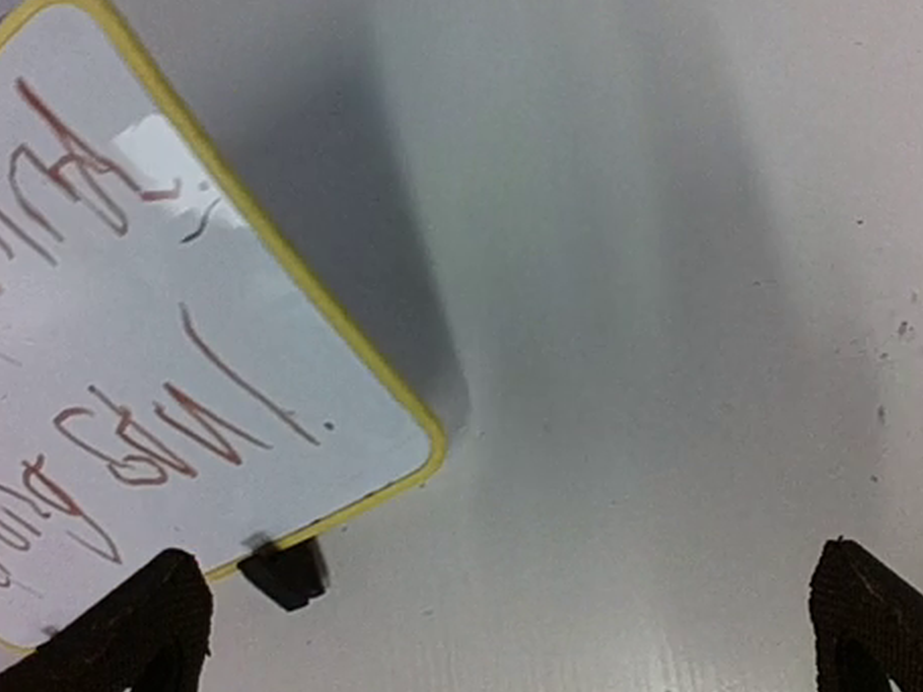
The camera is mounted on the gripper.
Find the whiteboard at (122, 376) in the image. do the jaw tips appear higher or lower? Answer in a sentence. The jaw tips are lower in the image.
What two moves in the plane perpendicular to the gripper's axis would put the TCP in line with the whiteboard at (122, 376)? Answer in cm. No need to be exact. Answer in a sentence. Shift 13 cm to the left and 4 cm down.
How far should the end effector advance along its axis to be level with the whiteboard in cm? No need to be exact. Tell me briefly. About 10 cm along the axis.
